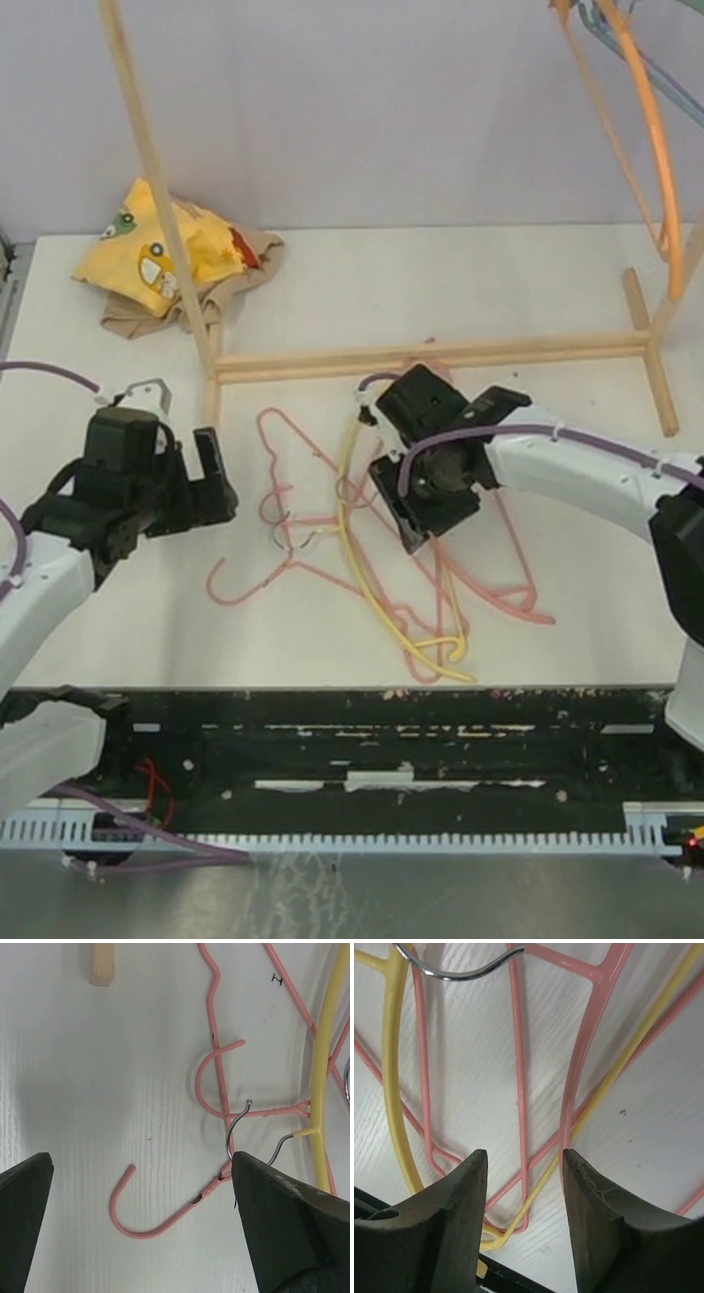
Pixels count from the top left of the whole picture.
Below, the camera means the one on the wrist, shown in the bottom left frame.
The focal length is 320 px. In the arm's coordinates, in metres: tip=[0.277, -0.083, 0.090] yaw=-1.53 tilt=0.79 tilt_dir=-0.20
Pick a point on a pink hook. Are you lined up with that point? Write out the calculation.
Pink hook: pixel (141, 1234)
Spot straight below the gripper: (114, 1130)
Offset right in the picture ≈ 0.020 m
Offset up in the picture ≈ -0.085 m
Picture right, in the arm's axes = (cos(yaw), sin(yaw)) = (cos(-1.53), sin(-1.53)) = (0.041, -0.999)
Picture up, in the arm's axes = (-sin(yaw), cos(yaw)) = (0.999, 0.041)
Move = offset right × picture right + offset up × picture up = 0.020 × (0.041, -0.999) + (-0.085) × (0.999, 0.041) = (-0.084, -0.023) m
Target = tip + move = (0.277, -0.083) + (-0.084, -0.023) = (0.193, -0.106) m
Length of the move = √((-0.084)² + (-0.023)²) = 0.087 m
Lined up (within 0.02 m)? 0.087 ≥ 0.02, so no
